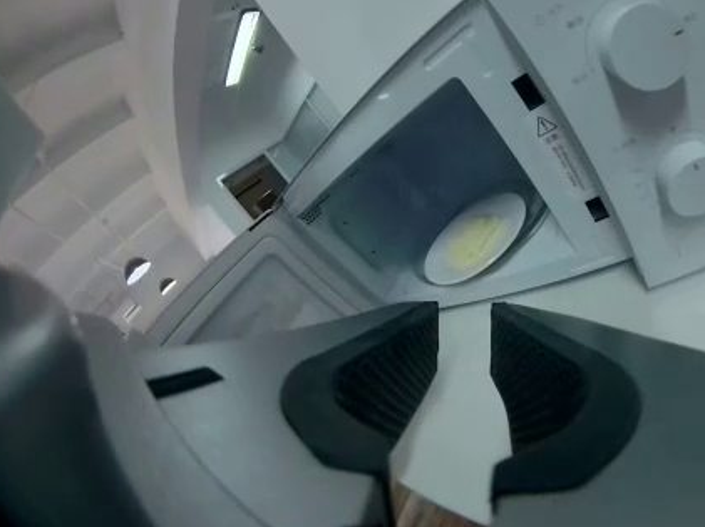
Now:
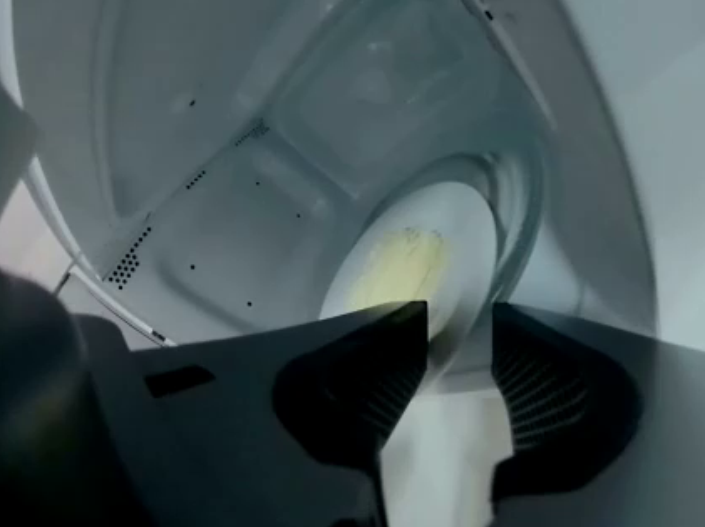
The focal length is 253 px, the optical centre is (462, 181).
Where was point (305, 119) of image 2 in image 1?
[420, 146]
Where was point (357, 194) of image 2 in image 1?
[447, 199]
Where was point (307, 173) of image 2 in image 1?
[414, 180]
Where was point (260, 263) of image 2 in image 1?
[383, 230]
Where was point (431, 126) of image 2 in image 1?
[501, 158]
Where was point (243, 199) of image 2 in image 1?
[376, 190]
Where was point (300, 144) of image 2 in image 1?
[413, 161]
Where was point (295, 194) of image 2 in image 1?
[405, 193]
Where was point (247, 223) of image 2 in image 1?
[377, 205]
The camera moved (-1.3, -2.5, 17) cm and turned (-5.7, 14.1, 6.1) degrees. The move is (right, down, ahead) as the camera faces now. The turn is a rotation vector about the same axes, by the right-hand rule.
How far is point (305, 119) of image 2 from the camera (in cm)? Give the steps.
In image 1: (420, 146)
Lens distortion: too large to triangulate
Estimated depth ≈ 29.4 cm
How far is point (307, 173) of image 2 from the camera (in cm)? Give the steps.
In image 1: (414, 180)
Lens distortion: too large to triangulate
Estimated depth ≈ 33.1 cm
